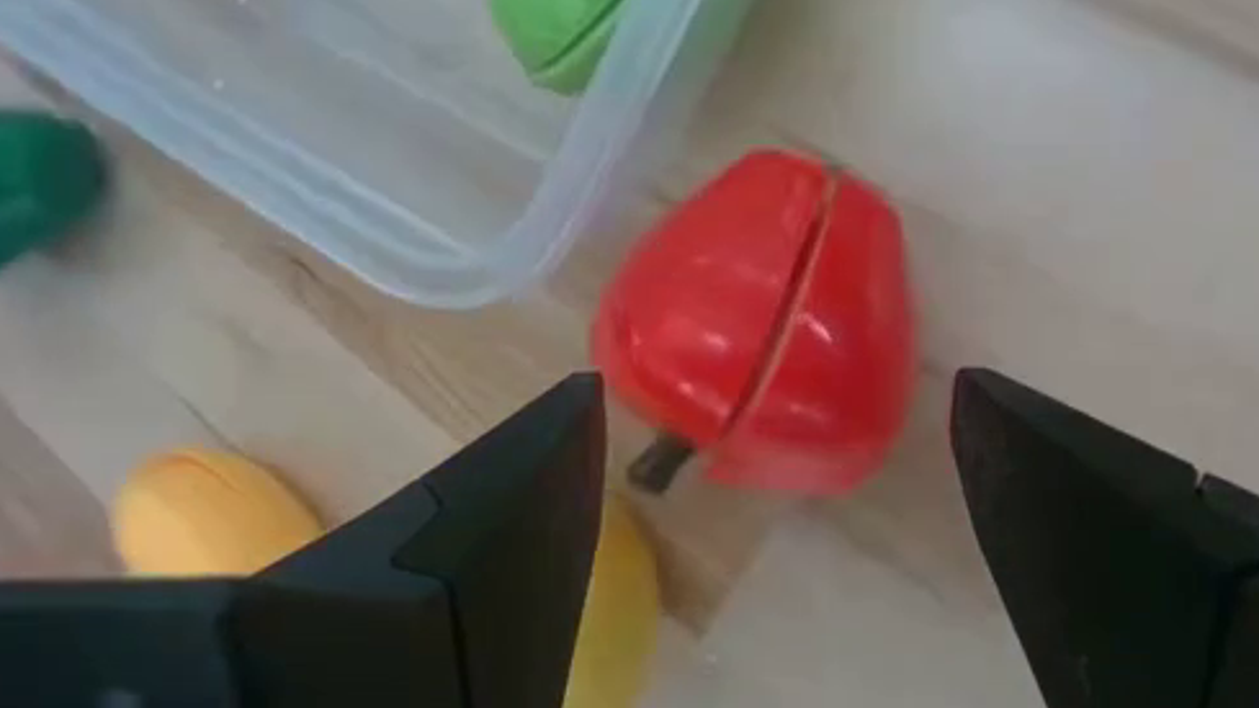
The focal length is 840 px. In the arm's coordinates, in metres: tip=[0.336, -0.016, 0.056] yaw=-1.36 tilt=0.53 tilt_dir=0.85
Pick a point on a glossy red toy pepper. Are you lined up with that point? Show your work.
Glossy red toy pepper: pixel (753, 341)
Spot straight below the gripper: (820, 384)
Offset right in the picture ~ -0.011 m
Offset up in the picture ~ 0.006 m
Picture right, in the arm's axes = (cos(yaw), sin(yaw)) = (cos(-1.36), sin(-1.36)) = (0.209, -0.978)
Picture up, in the arm's axes = (-sin(yaw), cos(yaw)) = (0.978, 0.209)
Move = offset right * picture right + offset up * picture up = -0.011 * (0.209, -0.978) + 0.006 * (0.978, 0.209) = (0.004, 0.012) m
New position = tip + move = (0.336, -0.016) + (0.004, 0.012) = (0.340, -0.004) m
Length of the move = sqrt(0.004**2 + 0.012**2) = 0.013 m
Lined up (within 0.02 m)? 0.013 < 0.02, so yes
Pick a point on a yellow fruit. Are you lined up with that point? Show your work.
Yellow fruit: pixel (209, 518)
Spot straight below the gripper: (820, 384)
Offset right in the picture ~ -0.150 m
Offset up in the picture ~ -0.038 m
Picture right, in the arm's axes = (cos(yaw), sin(yaw)) = (cos(-1.36), sin(-1.36)) = (0.209, -0.978)
Picture up, in the arm's axes = (-sin(yaw), cos(yaw)) = (0.978, 0.209)
Move = offset right * picture right + offset up * picture up = -0.150 * (0.209, -0.978) + (-0.038) * (0.978, 0.209) = (-0.069, 0.139) m
New position = tip + move = (0.336, -0.016) + (-0.069, 0.139) = (0.267, 0.123) m
Length of the move = sqrt((-0.069)**2 + 0.139**2) = 0.155 m
Lined up (within 0.02 m)? 0.155 >= 0.02, so no
